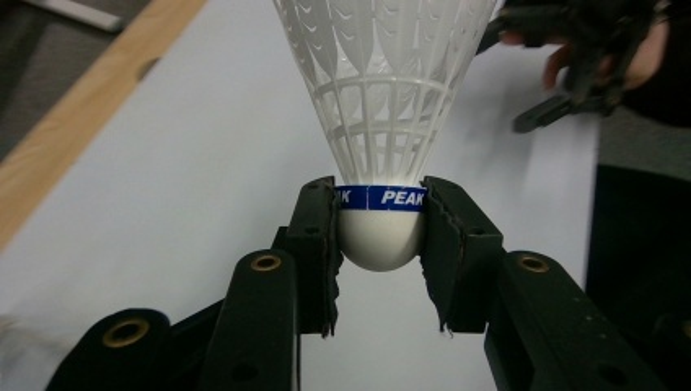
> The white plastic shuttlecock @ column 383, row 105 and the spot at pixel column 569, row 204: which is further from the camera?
For the white plastic shuttlecock @ column 383, row 105 versus the spot at pixel column 569, row 204, the deeper object is the spot at pixel column 569, row 204.
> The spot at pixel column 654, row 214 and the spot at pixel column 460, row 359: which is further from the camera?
For the spot at pixel column 654, row 214 versus the spot at pixel column 460, row 359, the deeper object is the spot at pixel column 654, row 214.
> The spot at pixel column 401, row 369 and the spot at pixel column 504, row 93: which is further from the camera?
For the spot at pixel column 401, row 369 versus the spot at pixel column 504, row 93, the deeper object is the spot at pixel column 504, row 93.
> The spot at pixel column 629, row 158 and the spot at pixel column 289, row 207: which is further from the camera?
For the spot at pixel column 629, row 158 versus the spot at pixel column 289, row 207, the deeper object is the spot at pixel column 629, row 158.
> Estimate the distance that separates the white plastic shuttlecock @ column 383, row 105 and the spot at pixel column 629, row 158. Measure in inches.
From the white plastic shuttlecock @ column 383, row 105 to the spot at pixel column 629, row 158 it is 50.9 inches.
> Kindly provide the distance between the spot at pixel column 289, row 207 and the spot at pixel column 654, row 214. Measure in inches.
The spot at pixel column 289, row 207 and the spot at pixel column 654, row 214 sit about 15.2 inches from each other.
